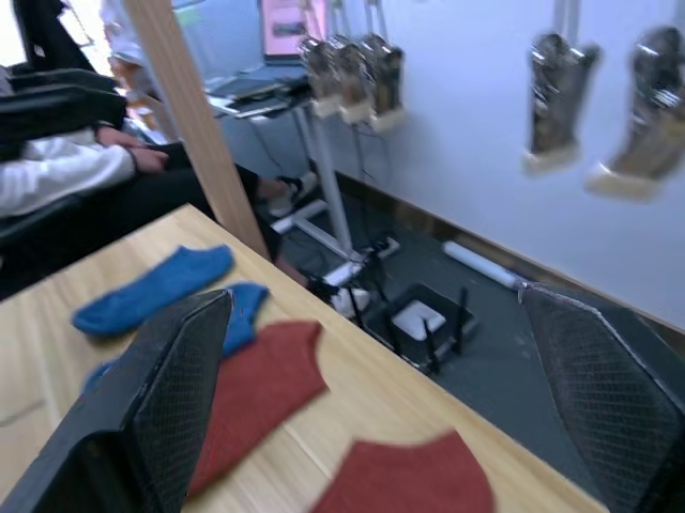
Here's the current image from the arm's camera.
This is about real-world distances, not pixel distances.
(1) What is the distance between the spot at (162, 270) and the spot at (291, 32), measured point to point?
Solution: Straight line: 109.1 cm.
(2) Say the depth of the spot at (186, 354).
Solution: Looks like 7.6 cm.
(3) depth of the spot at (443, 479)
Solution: Roughly 28.3 cm.
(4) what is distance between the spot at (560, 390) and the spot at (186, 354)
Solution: Around 7.7 cm.
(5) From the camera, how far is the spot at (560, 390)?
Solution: Close to 8.8 cm.
